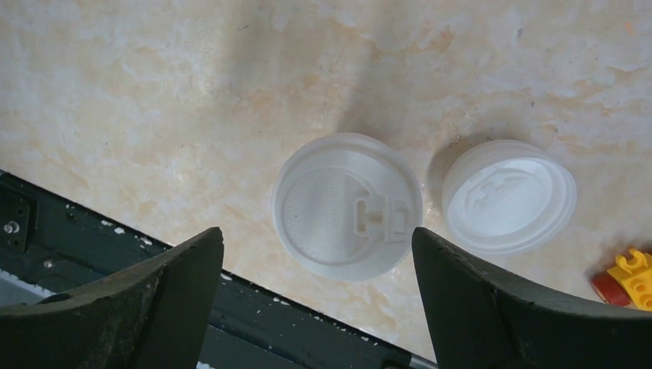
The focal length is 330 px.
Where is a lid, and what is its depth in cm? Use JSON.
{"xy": [347, 205], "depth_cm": 18.7}
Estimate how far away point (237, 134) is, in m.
0.309
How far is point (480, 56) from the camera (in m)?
0.263
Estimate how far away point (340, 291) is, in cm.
33.3
